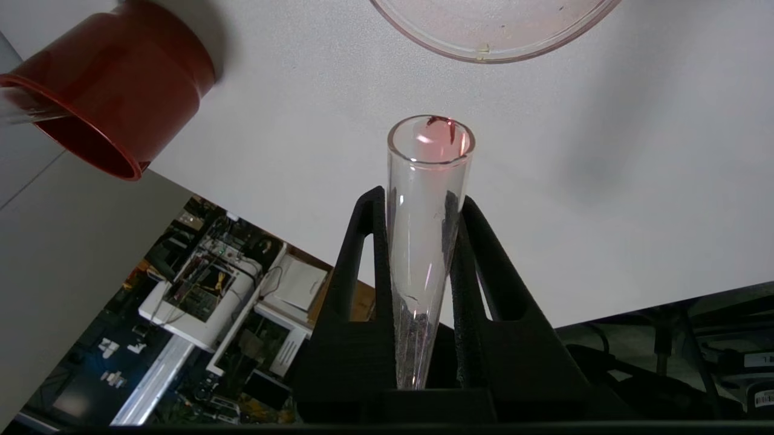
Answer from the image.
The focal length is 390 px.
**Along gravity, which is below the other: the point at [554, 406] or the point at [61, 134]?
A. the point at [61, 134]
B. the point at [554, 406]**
A

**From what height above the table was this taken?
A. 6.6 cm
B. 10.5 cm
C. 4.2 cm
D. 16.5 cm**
D

